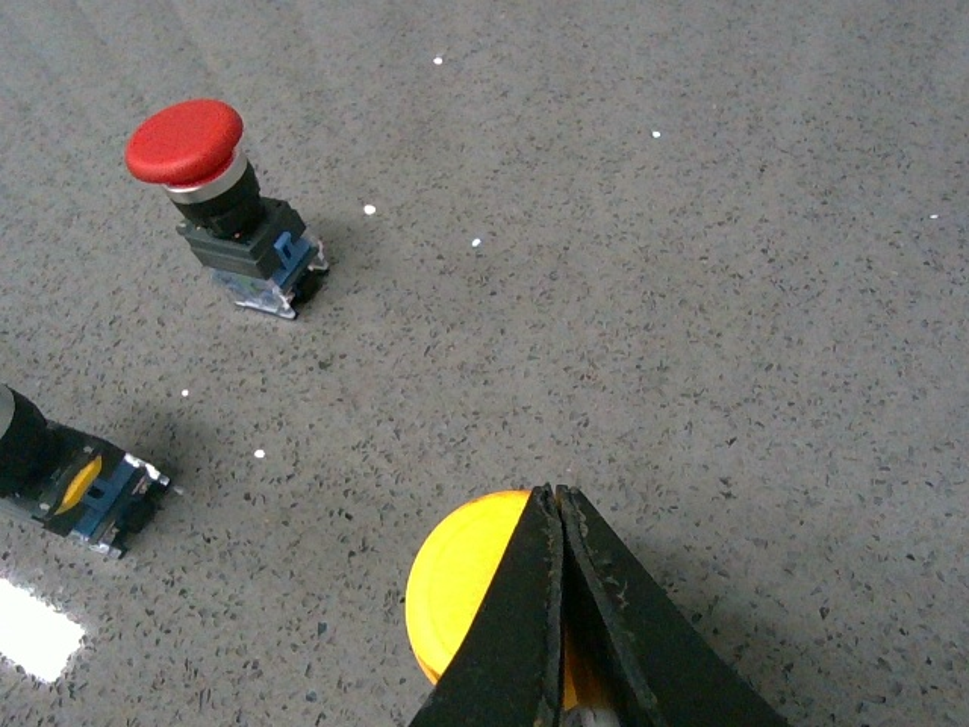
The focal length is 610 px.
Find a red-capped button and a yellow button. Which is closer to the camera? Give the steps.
Red-capped button: pixel (183, 147), depth: about 19.4 cm
Yellow button: pixel (456, 564), depth: about 10.6 cm
Comparison: 10.6 < 19.4
Answer: yellow button
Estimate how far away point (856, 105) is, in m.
0.266
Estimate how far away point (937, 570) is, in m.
0.163
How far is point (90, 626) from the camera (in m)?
0.191
